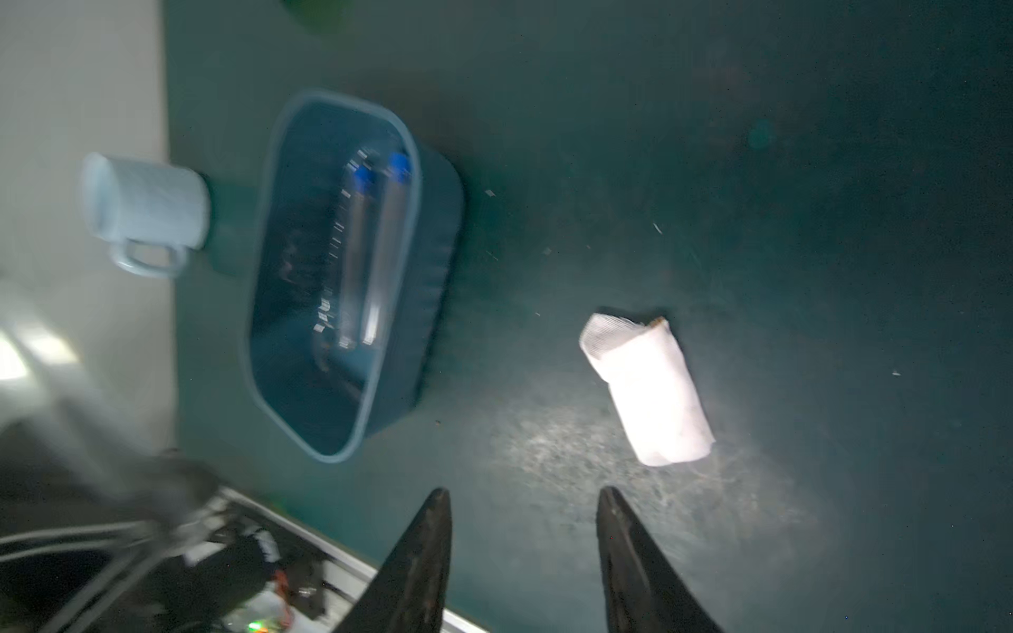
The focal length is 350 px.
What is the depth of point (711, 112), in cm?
20.7
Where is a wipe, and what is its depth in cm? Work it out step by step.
Location: (647, 389)
Opposite edges: (613, 402), (687, 366)
Size in pixels = sqrt((687 - 613)**2 + (402 - 366)**2) = 82 px
Actual size ~ 4.8 cm
Distance = focal length * actual size / size in pixels = 350 * 4.8 / 82 = 20.5 cm
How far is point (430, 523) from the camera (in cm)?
7.8
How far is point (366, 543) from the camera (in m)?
0.356
